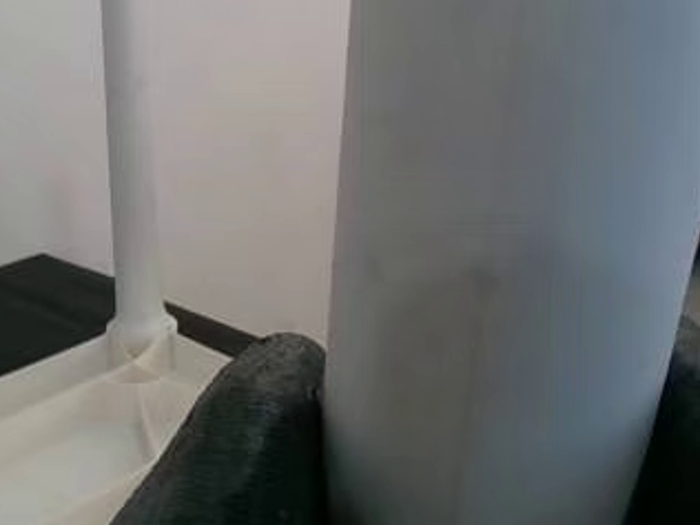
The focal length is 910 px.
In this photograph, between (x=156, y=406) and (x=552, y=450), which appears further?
(x=156, y=406)

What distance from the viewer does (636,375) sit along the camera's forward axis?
0.225 ft

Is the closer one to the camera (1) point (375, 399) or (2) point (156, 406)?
(1) point (375, 399)

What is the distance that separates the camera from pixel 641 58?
6.0 centimetres

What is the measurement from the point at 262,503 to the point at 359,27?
0.04 metres

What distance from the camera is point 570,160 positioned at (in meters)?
0.06

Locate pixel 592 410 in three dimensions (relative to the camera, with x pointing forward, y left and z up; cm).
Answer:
(6.8, -1.9, -1.1)

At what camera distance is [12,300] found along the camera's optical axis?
0.79 m

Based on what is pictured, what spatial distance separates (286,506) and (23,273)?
0.81 meters

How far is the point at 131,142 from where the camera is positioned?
59.7 cm

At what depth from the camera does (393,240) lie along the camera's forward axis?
67 millimetres

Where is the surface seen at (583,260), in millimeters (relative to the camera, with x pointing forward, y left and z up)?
(63, -17, 0)

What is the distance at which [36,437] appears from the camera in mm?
580

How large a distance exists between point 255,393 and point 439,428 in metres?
0.02

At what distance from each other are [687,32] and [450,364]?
0.03 meters

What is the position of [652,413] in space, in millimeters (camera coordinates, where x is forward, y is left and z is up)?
(74, -25, -13)

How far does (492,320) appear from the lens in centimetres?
6.5

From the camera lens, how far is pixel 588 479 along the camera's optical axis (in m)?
0.07
